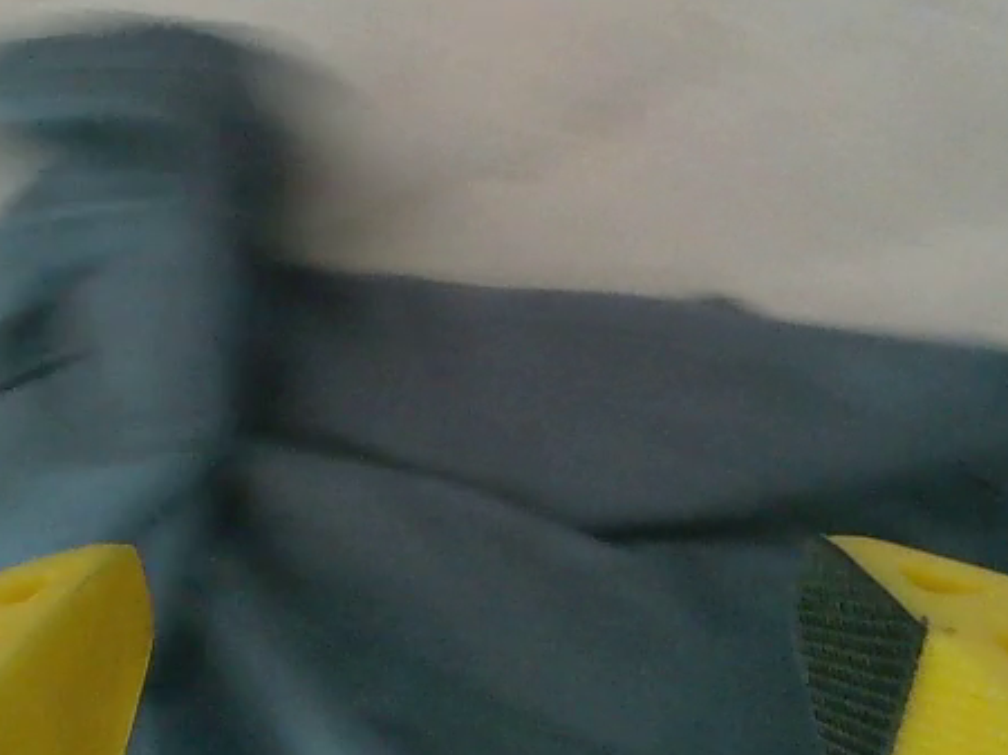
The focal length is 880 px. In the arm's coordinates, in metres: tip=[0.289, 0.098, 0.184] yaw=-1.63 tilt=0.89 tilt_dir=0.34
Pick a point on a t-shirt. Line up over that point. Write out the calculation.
T-shirt: pixel (536, 458)
Going straight down, the gripper lands at: (735, 573)
Gap right in the image: about -0.050 m
Gap up in the image: about 0.031 m
Image right, in the arm's axes = (cos(yaw), sin(yaw)) = (cos(-1.63), sin(-1.63)) = (-0.059, -0.998)
Image up, in the arm's axes = (-sin(yaw), cos(yaw)) = (0.998, -0.059)
Move = gap right * image right + gap up * image up = -0.050 * (-0.059, -0.998) + 0.031 * (0.998, -0.059) = (0.034, 0.048) m
Goal = tip + move = (0.289, 0.098) + (0.034, 0.048) = (0.323, 0.146) m
Length of the move = sqrt(0.034^2 + 0.048^2) = 0.059 m
Lined up before the move (within 0.02 m)? 0.059 >= 0.02, so no
